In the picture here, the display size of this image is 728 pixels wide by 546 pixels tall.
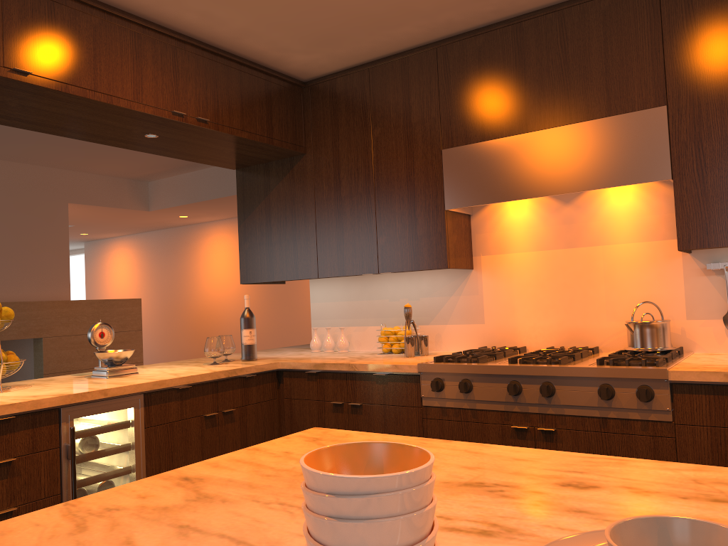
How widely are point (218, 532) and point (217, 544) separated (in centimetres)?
5

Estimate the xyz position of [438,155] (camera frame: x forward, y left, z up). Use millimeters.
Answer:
(3311, -390, 618)

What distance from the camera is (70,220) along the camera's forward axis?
9.09 m

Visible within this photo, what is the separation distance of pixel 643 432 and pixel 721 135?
1.24m

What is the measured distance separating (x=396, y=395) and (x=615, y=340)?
1.11 meters

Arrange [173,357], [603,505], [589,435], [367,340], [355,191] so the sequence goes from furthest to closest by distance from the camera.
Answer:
[173,357] > [367,340] > [355,191] > [589,435] > [603,505]

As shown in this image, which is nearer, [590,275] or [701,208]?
[701,208]

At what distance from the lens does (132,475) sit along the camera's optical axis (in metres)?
2.71

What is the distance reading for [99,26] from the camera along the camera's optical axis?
2729mm

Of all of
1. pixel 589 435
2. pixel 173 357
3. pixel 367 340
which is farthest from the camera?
pixel 173 357

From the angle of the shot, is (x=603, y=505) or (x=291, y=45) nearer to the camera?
(x=603, y=505)

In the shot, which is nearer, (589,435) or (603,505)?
(603,505)

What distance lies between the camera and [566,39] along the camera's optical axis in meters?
2.93

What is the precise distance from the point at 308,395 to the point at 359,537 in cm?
282

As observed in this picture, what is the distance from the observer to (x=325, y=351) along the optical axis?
3939 mm

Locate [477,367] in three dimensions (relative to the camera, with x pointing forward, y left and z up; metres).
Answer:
(2.77, -0.50, -0.41)

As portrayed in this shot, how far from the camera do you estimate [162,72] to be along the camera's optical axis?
299cm

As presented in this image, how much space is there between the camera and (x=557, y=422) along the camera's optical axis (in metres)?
2.59

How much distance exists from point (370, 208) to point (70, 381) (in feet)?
5.79

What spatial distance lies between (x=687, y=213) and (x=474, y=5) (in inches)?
53.3

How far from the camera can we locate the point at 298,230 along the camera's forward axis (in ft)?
12.7

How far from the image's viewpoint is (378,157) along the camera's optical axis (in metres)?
3.53

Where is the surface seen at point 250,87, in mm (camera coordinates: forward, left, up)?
(3471, 624, 1023)
